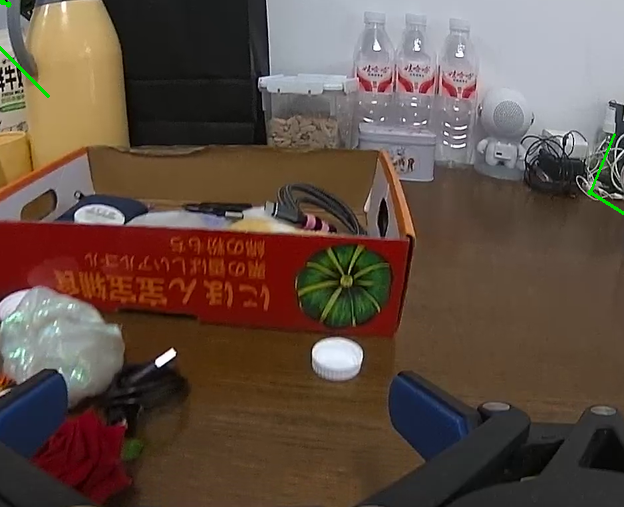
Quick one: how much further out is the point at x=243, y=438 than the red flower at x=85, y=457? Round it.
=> 2 inches
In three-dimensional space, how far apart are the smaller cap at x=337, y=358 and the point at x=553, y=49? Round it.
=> 26 inches
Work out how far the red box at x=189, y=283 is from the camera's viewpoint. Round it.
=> 12 inches
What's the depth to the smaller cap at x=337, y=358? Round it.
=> 11 inches
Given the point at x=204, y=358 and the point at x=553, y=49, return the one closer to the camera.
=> The point at x=204, y=358
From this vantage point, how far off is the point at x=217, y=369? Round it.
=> 11 inches
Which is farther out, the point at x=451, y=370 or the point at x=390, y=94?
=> The point at x=390, y=94
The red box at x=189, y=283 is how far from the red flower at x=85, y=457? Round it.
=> 6 inches
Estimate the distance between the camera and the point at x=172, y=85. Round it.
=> 26 inches
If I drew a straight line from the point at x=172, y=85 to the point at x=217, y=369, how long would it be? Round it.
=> 20 inches
